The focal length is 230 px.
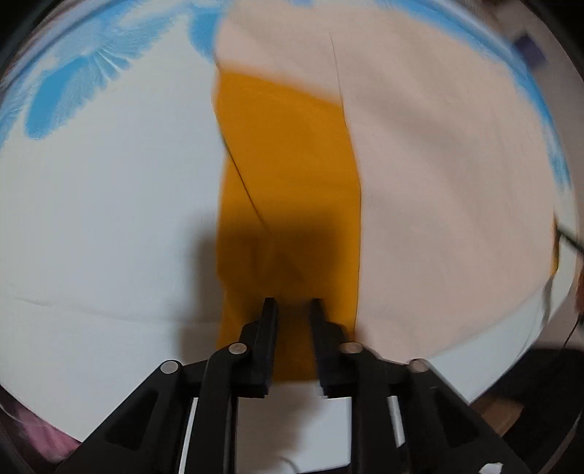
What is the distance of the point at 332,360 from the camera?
7.5 centimetres

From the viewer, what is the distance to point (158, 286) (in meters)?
0.127

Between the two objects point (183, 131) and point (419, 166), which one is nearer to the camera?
point (183, 131)

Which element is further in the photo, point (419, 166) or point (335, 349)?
point (419, 166)

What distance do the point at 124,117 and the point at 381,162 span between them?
20.8cm

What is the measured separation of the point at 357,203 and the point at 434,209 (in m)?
0.077

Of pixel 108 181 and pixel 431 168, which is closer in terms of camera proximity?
pixel 108 181

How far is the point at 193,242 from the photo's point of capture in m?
0.130

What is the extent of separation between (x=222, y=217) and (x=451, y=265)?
7.58 inches

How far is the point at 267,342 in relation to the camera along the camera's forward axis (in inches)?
3.31

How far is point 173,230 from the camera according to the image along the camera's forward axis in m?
0.128

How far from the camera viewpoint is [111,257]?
0.399 feet

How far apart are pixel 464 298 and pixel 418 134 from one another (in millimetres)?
162

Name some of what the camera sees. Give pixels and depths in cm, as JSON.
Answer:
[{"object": "white sheet", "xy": [109, 218], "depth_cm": 12.1}]

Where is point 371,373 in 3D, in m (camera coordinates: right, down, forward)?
(0.027, 0.043, 0.063)

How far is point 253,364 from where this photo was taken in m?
0.073

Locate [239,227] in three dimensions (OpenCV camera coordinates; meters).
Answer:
(-0.031, -0.012, 0.133)

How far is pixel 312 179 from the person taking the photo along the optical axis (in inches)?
5.31
